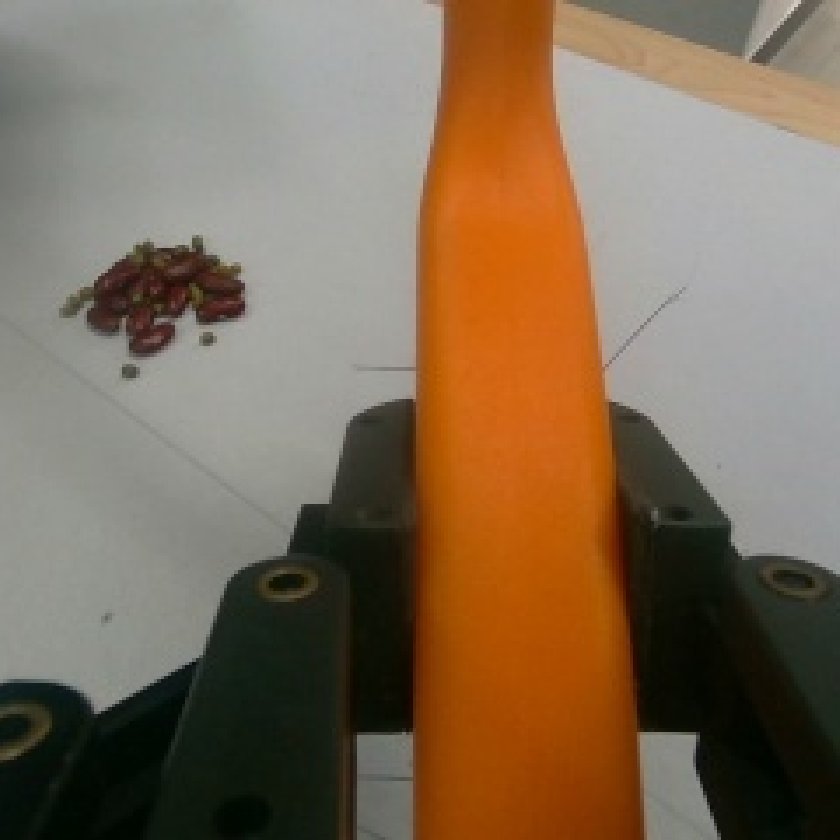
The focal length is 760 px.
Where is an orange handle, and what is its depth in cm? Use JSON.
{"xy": [526, 719], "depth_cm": 7.3}
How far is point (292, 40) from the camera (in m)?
0.397
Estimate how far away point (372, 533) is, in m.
0.077
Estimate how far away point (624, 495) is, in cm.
8.4
